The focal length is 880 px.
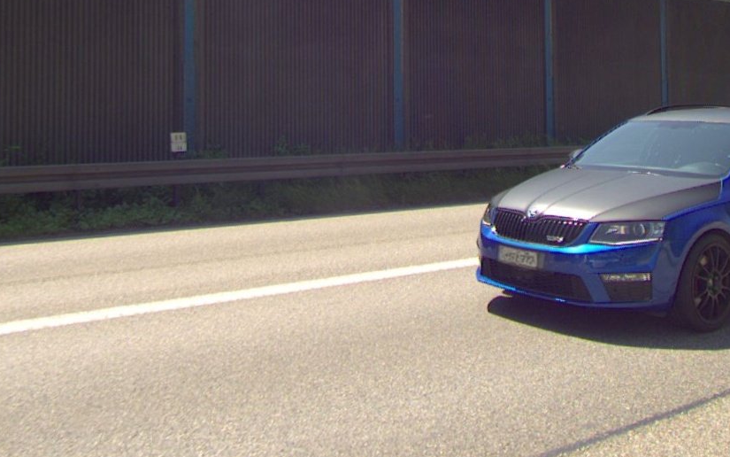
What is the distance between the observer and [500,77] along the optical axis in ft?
55.0

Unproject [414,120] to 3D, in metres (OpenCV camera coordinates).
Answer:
(0.88, -1.84, 15.57)

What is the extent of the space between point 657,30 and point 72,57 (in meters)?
13.5

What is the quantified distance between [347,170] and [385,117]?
96.0 inches

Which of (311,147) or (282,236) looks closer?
(282,236)

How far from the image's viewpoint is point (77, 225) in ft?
34.7

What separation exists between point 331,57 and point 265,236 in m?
5.32

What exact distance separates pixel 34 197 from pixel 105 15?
268cm

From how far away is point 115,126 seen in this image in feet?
40.4

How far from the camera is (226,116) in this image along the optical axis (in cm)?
1337

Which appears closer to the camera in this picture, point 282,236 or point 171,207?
point 282,236

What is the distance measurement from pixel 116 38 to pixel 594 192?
324 inches

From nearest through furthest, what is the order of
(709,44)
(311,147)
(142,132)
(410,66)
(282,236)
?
1. (282,236)
2. (142,132)
3. (311,147)
4. (410,66)
5. (709,44)

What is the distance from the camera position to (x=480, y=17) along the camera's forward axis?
53.7 ft

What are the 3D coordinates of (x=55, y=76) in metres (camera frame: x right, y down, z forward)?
(-4.22, -1.98, 11.76)

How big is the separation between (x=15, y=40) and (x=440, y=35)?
7.52 m

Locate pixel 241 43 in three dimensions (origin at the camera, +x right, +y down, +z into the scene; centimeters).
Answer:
(-193, -276, 1340)

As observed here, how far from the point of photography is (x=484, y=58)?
1652cm

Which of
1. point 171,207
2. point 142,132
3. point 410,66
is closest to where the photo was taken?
point 171,207

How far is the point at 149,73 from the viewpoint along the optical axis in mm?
12535

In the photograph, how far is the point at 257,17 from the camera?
13.6 meters

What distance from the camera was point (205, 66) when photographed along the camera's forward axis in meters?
13.1

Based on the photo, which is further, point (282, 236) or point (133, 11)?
point (133, 11)
